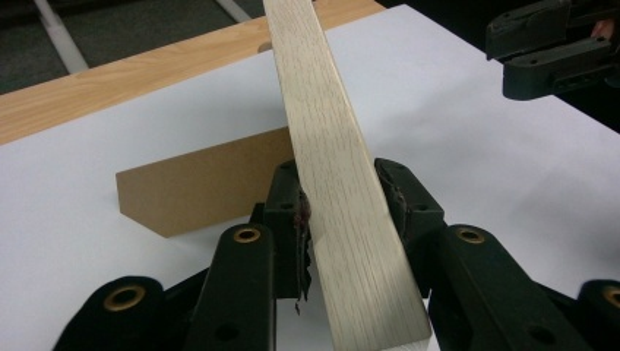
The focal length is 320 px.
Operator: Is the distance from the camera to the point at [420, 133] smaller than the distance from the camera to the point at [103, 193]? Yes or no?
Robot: no
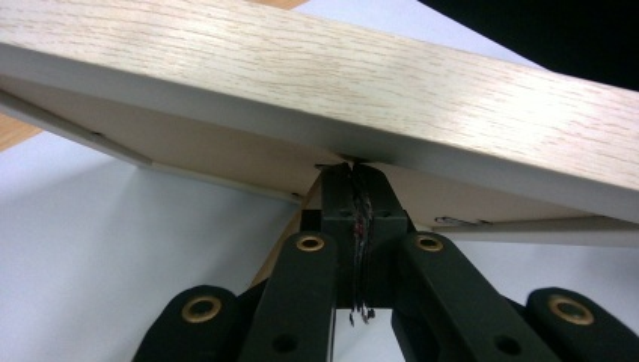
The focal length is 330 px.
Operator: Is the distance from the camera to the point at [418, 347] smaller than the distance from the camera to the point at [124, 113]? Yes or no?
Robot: yes
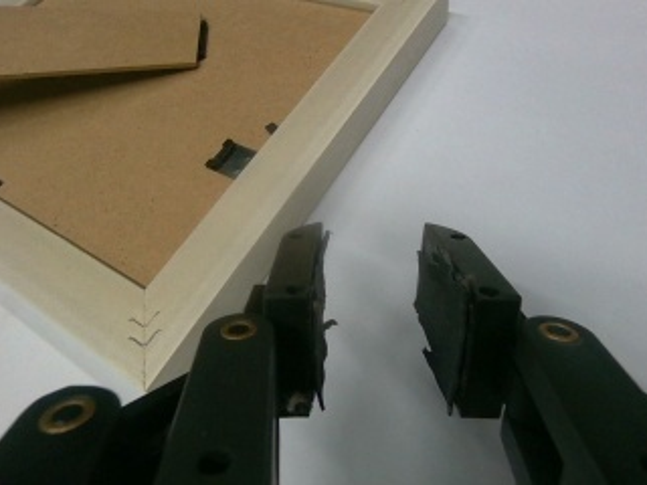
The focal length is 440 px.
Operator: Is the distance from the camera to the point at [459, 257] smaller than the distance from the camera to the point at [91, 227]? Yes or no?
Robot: yes
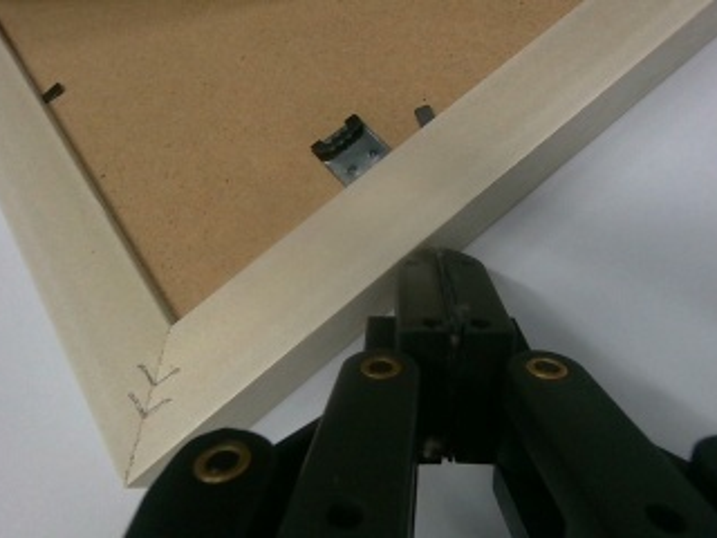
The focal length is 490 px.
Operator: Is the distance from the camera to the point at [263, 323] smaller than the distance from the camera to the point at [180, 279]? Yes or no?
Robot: yes
